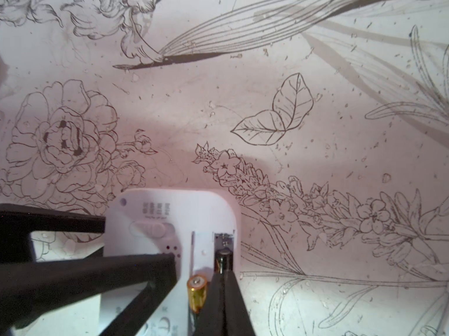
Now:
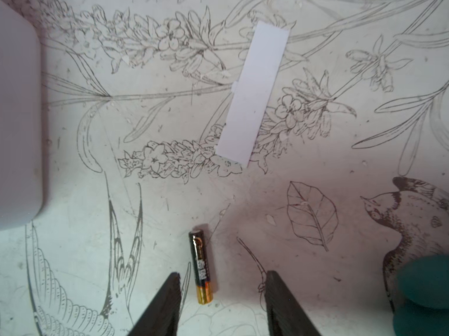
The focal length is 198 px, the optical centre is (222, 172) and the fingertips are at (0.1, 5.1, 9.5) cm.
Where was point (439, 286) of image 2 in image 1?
out of view
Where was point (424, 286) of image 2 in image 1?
out of view
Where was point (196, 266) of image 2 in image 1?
out of view
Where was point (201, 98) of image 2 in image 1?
[409, 292]
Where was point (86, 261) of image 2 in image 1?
out of view
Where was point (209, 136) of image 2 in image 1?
out of view
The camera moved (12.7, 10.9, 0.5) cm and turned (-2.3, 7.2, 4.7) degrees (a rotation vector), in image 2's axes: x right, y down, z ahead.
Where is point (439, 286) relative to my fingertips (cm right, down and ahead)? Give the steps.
Match in image 1: out of view, so can't triangulate
Depth: about 11.9 cm
Right of the camera: about 13.1 cm
Down from the camera: about 6.5 cm
From the fingertips = (right, down, depth) - fingertips = (13.1, 6.5, 11.9) - (0.1, 5.1, 9.5) = (13.0, 1.4, 2.4) cm
Between the fingers? no
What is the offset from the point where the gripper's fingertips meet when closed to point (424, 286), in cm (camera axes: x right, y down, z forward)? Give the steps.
Match in image 1: out of view, so can't triangulate
Depth: about 12.0 cm
Right of the camera: about 12.3 cm
Down from the camera: about 6.5 cm
From the fingertips = (right, down, depth) - fingertips = (12.3, 6.5, 12.0) - (0.1, 5.1, 9.5) = (12.2, 1.4, 2.5) cm
Between the fingers? no
